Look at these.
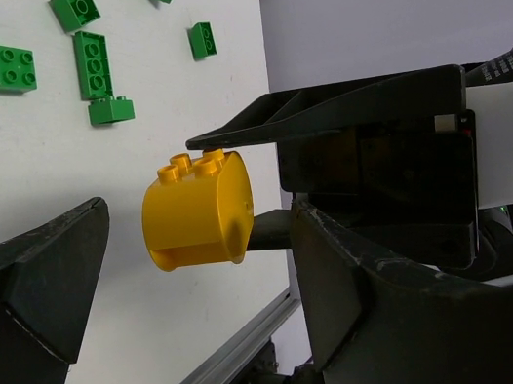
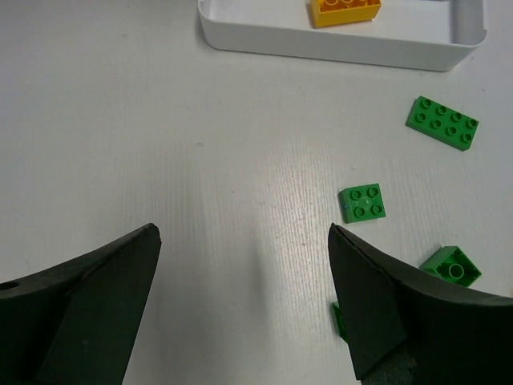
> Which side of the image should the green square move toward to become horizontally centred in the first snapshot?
right
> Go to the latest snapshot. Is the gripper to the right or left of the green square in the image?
left
